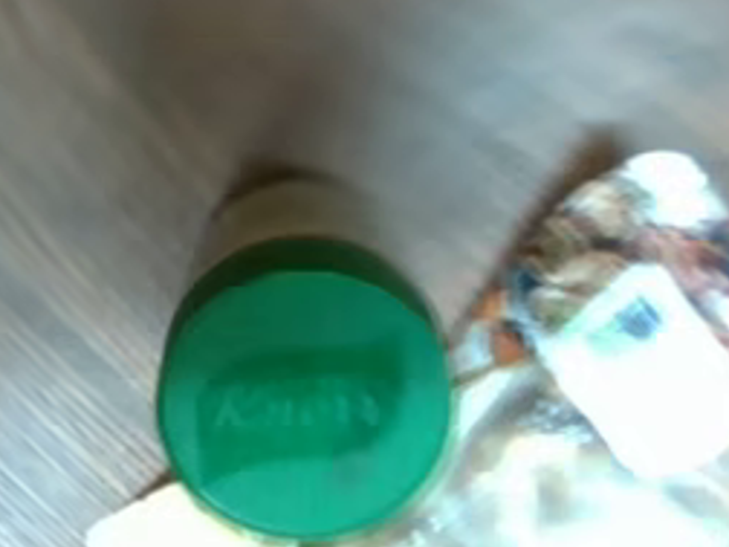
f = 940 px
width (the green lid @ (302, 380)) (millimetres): 62
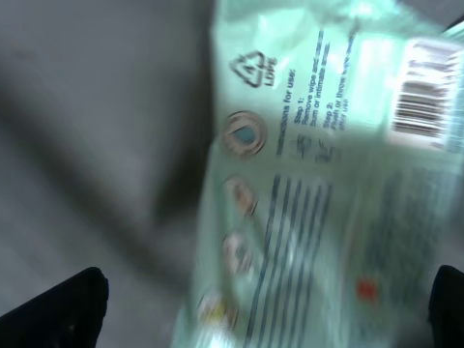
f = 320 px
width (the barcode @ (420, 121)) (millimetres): 16
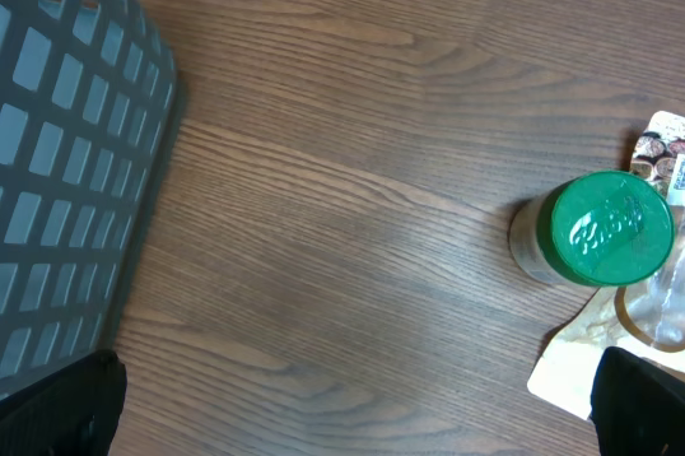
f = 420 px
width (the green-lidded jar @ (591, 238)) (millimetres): 63
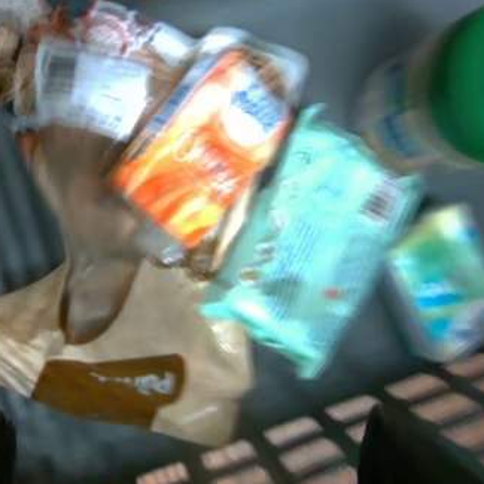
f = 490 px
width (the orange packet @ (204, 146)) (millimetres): 53
